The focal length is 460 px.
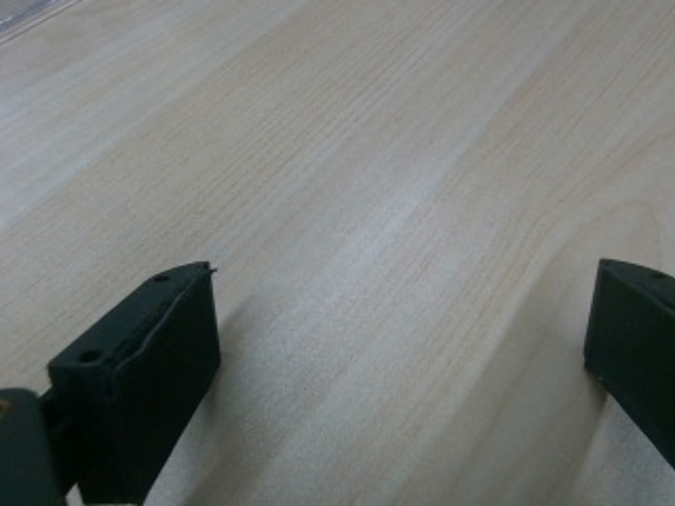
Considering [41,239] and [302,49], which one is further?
[302,49]

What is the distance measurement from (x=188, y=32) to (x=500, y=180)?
125 mm

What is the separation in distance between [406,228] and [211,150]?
65 millimetres

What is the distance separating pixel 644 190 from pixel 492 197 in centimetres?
4.5

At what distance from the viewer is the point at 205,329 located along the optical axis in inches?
3.47

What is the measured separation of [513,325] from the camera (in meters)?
0.110

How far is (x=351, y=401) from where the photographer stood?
0.103 metres

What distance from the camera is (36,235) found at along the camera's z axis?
13.0 cm

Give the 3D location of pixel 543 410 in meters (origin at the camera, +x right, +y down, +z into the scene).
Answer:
(0.046, 0.035, 0.100)

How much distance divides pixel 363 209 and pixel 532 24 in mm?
106

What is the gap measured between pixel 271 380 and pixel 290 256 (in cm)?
3.3

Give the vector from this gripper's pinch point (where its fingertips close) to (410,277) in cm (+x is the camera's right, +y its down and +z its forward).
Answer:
(0.2, -0.1, 0.5)

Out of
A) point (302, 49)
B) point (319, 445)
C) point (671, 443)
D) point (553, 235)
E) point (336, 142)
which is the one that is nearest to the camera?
point (671, 443)

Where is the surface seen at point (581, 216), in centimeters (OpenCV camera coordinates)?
(6.9, -1.0, 12.5)

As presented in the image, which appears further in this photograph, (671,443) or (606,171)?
(606,171)

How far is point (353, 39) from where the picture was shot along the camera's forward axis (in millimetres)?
167

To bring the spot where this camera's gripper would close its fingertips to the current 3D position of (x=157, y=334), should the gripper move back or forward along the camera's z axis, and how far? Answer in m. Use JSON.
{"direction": "back", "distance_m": 0.043}

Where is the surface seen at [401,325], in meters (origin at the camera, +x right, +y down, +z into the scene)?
(0.016, 0.018, 0.112)

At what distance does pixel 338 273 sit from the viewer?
0.120m

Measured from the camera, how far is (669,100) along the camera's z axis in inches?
5.72

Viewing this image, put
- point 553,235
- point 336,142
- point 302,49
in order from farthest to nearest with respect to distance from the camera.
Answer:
point 302,49 → point 336,142 → point 553,235

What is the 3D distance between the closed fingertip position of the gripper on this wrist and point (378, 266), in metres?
0.010

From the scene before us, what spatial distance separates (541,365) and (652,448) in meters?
0.027

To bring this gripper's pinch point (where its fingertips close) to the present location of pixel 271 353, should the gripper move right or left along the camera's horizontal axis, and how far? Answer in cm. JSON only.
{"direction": "left", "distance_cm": 3.3}

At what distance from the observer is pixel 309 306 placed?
0.115 meters

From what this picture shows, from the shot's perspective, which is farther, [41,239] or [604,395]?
[41,239]

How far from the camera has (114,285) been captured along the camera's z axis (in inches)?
4.74
